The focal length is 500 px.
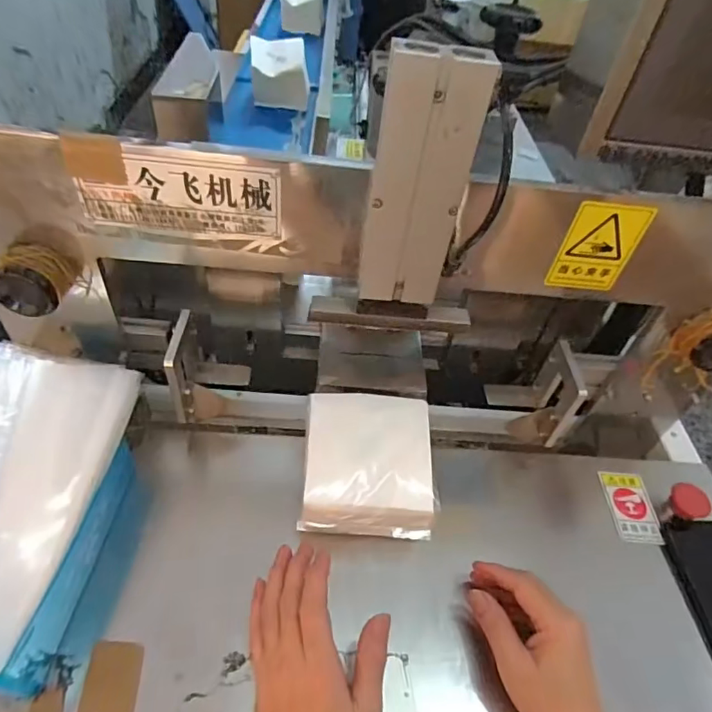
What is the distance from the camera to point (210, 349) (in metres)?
0.645

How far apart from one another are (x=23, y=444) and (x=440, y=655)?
382 millimetres

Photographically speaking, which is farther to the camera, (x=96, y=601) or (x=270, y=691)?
(x=96, y=601)

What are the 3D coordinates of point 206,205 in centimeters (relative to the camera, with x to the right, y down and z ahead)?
(-11.3, -11.3, 37.6)

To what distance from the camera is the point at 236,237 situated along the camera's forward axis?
39.7cm

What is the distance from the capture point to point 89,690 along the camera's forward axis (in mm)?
373

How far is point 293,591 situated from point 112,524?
191 mm

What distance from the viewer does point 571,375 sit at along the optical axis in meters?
0.493

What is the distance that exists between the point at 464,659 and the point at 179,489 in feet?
1.114

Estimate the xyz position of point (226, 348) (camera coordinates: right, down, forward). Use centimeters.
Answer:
(-16.9, -0.9, 65.0)

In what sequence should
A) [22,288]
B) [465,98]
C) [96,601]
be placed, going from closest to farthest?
[465,98] < [22,288] < [96,601]

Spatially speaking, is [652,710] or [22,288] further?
[652,710]

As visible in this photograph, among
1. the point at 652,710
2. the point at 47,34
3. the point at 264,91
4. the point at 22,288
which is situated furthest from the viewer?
the point at 47,34

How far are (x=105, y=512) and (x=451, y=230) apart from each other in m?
0.372

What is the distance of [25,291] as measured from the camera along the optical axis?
0.397m

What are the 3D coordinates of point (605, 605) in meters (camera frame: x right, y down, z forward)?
(0.402, 0.402, 0.804)

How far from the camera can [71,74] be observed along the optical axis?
209.1 centimetres

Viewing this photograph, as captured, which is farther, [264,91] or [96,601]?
[264,91]

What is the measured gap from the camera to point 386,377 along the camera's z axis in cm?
57.5

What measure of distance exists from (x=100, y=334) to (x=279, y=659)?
0.374 meters

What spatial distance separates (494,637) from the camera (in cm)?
39.6

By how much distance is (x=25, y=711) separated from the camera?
363 mm

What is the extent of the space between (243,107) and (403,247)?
962 mm
